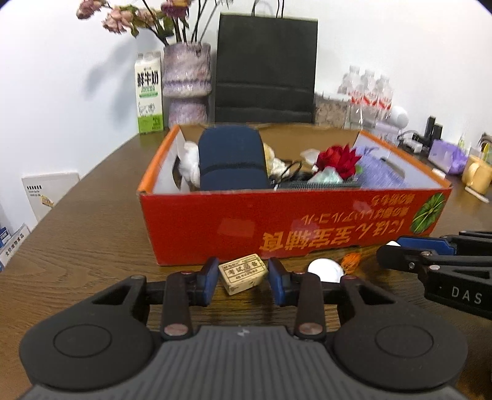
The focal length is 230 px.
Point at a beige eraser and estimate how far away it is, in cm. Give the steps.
Location: (241, 274)
Edge pixels: (239, 258), (249, 288)
Span in the image = √((249 - 239)² + (288 - 258)²) = 32 px
Real span ≈ 2.4 cm
Depth = focal length × real span / span in the image = 230 × 2.4 / 32 = 17.2 cm
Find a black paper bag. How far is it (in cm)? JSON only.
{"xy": [265, 70], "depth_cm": 50.4}
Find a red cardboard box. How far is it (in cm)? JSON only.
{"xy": [190, 227], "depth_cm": 16.2}
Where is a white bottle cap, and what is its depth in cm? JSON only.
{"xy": [328, 270], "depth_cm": 17.6}
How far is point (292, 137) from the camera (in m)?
0.370
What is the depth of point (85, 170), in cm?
73.7
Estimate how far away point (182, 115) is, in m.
0.559
